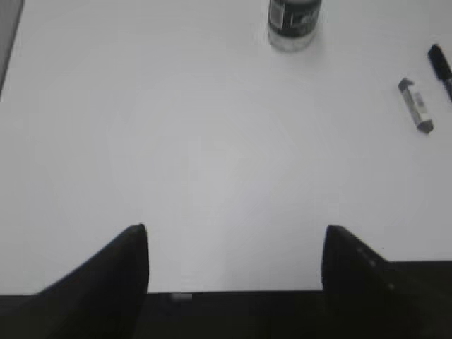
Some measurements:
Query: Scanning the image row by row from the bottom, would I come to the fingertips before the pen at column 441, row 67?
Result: yes
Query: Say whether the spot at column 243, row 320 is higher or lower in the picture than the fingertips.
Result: lower
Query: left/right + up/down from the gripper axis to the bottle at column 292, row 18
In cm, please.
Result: right by 6.8 and up by 8.1
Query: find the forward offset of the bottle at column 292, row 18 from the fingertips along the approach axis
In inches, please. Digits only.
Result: 12.3
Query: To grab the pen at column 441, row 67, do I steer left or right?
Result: right
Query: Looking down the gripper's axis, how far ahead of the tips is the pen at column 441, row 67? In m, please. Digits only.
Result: 0.318
